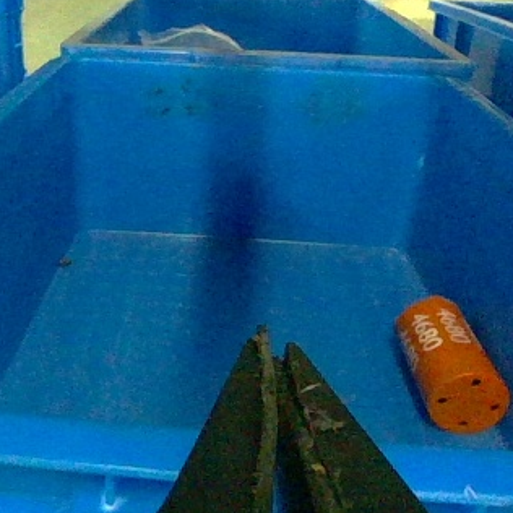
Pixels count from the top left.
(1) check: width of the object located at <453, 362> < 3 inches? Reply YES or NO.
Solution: YES
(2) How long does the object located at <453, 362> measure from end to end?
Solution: approx. 3 inches
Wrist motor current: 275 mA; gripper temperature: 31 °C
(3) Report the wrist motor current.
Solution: 275 mA
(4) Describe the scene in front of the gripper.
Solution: A dark, worn gripper points into a blue plastic bin that is mostly empty. An orange cylinder with white printing lies near the right side of the bin. More blue bins are visible behind and beside it.
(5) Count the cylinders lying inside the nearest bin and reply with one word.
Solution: One
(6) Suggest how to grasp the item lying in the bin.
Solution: Grip it gently across its rounded sides.
